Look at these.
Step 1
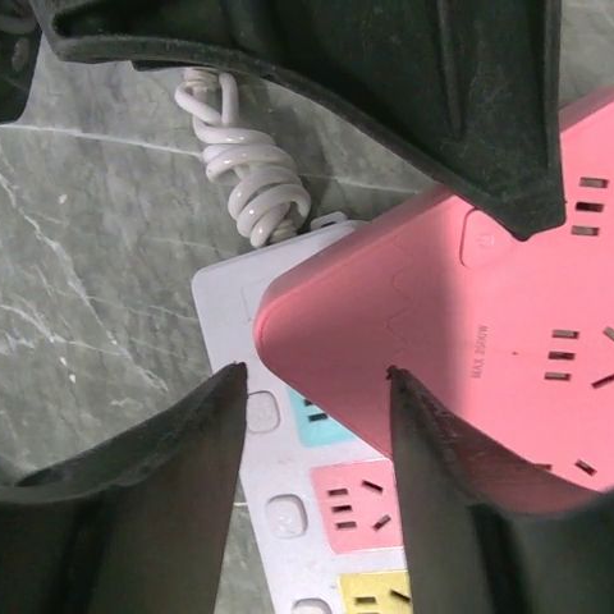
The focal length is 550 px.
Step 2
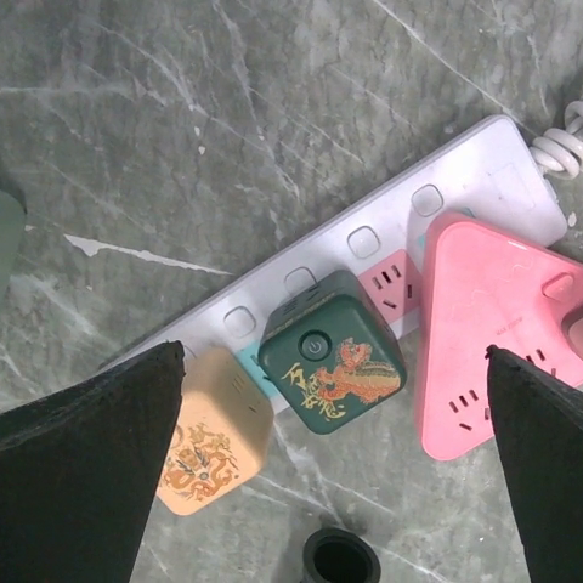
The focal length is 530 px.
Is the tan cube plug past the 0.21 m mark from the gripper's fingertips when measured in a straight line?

No.

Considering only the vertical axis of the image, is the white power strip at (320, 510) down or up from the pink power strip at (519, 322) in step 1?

Down.

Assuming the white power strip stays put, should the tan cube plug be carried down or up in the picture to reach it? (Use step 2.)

Up.

